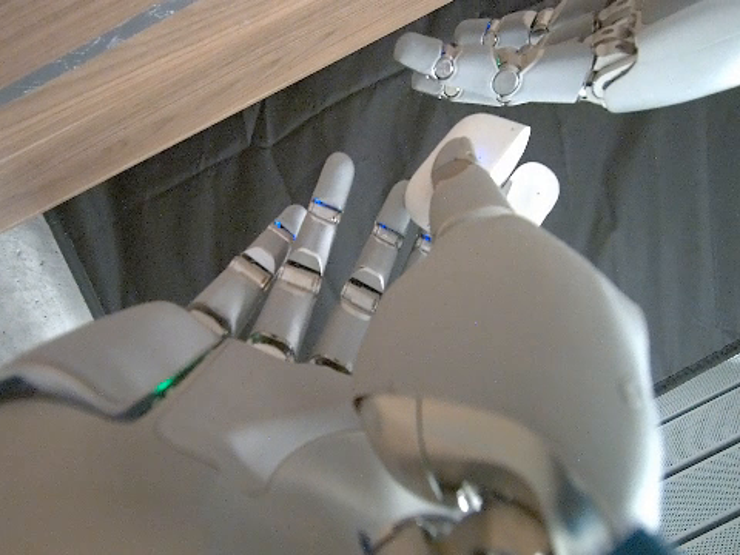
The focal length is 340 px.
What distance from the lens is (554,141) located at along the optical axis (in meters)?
0.655

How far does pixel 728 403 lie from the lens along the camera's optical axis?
166.2 cm

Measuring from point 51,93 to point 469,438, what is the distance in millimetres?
438

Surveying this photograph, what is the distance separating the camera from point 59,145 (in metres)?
0.382

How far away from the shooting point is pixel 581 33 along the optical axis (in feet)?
0.638

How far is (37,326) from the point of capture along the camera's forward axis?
1.747ft

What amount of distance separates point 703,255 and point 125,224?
1.152 meters

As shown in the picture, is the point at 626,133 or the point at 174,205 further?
the point at 626,133

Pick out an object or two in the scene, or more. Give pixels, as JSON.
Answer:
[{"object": "case", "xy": [483, 151]}]

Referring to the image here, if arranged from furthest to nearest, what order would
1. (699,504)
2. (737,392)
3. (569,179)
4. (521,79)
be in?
(737,392) > (699,504) > (569,179) > (521,79)

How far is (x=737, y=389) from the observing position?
171.3cm

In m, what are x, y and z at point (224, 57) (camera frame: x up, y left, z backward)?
(0.233, 0.168, -0.393)

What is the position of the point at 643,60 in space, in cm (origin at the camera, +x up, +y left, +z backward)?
(8.7, -11.9, -15.9)

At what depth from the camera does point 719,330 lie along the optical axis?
826 millimetres

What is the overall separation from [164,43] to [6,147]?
19.8 centimetres

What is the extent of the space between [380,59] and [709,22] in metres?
0.495

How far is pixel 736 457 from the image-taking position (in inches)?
56.57

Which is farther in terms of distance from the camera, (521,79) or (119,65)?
(119,65)
